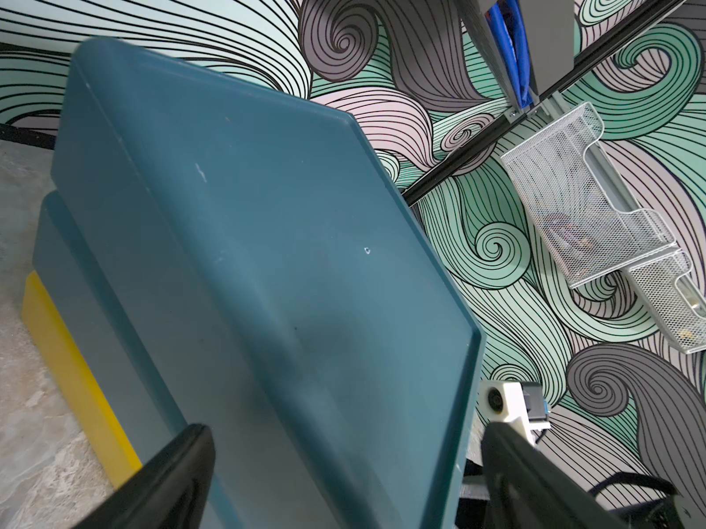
What's the distance from my viewpoint to pixel [493, 141]? Report lengths in cm.
68.4
Looking at this photo, would you say pixel [324, 202] is nearer to the camera than pixel [293, 210]?
Nope
Pixel [355, 456] closer than 6 centimeters to the lens?
Nope
Find the distance between pixel [58, 263] and pixel [333, 478]. Report lengths in cm.
16.2
